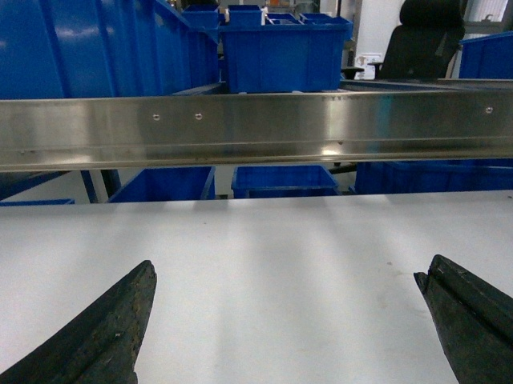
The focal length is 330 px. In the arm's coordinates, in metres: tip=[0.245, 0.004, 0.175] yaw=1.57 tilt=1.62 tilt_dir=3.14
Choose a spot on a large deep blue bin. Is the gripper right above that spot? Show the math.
Large deep blue bin: pixel (96, 48)
Going straight down, the gripper lands: below the picture
Gap right in the picture ~ -0.218 m
Gap up in the picture ~ 0.378 m
Picture right, in the arm's axes = (cos(yaw), sin(yaw)) = (cos(1.57), sin(1.57)) = (0.001, 1.000)
Picture up, in the arm's axes = (-sin(yaw), cos(yaw)) = (-1.000, 0.001)
Move = gap right * picture right + gap up * picture up = -0.218 * (0.001, 1.000) + 0.378 * (-1.000, 0.001) = (-0.378, -0.218) m
Target = tip + move = (0.245, 0.004) + (-0.378, -0.218) = (-0.133, -0.214) m
Length of the move = sqrt((-0.378)**2 + (-0.218)**2) = 0.436 m
Lined up (within 0.02 m)? 0.436 >= 0.02, so no
